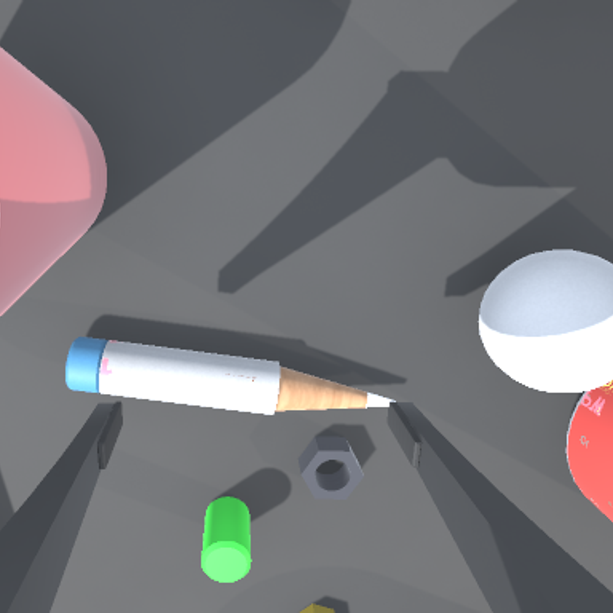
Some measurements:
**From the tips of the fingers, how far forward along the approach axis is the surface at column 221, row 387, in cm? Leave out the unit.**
3

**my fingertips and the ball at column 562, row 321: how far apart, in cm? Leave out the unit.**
8

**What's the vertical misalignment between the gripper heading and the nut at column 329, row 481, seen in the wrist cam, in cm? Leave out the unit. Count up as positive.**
-5

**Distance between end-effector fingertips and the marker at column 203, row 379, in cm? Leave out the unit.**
3

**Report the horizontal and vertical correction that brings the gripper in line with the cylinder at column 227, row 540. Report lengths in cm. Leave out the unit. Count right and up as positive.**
(-1, -6)

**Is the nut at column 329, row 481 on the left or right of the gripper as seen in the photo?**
right

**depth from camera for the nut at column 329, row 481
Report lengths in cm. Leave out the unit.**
19

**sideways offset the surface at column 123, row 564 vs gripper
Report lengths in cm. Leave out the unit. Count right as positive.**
-5

